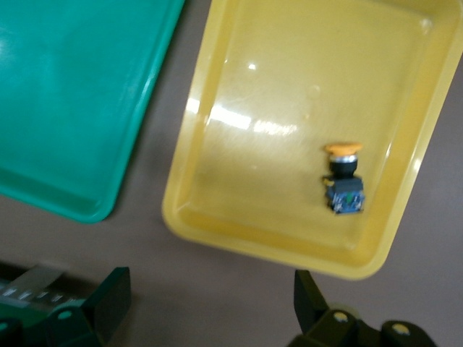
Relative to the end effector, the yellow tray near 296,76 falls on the right.
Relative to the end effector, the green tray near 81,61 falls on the left.
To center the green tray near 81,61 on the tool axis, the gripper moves 15.8 cm to the left and 16.8 cm up.
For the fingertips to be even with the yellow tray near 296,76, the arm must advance 17.3 cm.
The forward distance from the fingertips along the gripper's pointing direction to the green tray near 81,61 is 16.9 cm.
